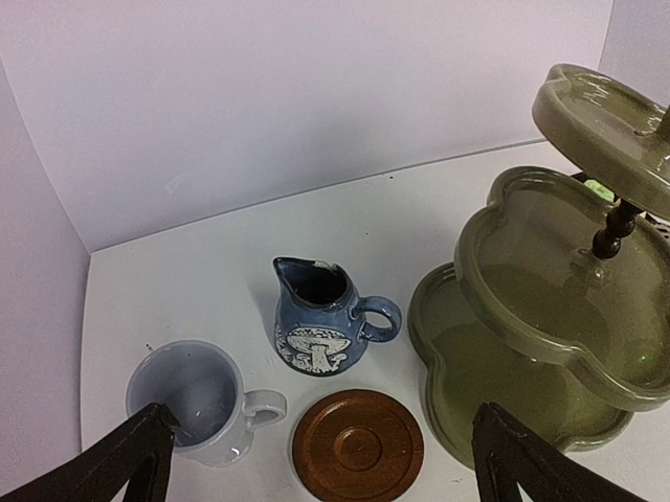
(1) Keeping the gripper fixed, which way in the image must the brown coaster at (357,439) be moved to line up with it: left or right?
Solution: Left
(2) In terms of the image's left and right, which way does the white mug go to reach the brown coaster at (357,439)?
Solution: Right
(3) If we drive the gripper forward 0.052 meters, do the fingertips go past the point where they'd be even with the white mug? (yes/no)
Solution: No
